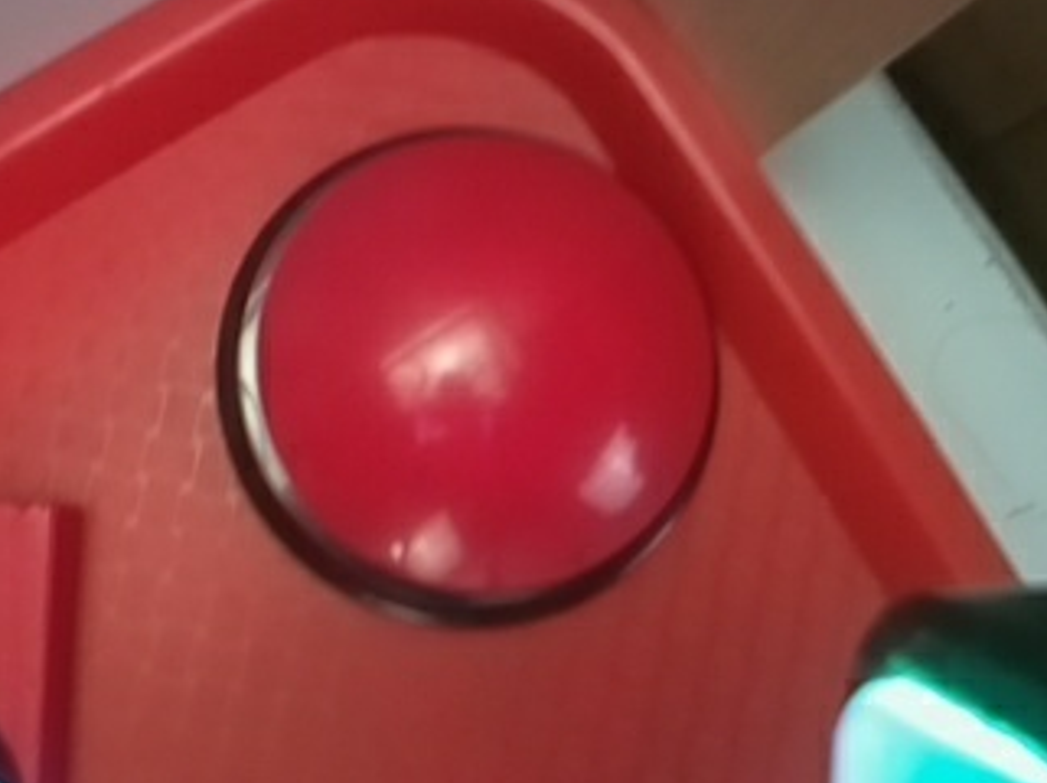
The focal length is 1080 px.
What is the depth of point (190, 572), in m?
0.189
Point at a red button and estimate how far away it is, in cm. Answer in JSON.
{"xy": [464, 340], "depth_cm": 15.8}
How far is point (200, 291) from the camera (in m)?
0.193
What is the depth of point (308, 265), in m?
0.161
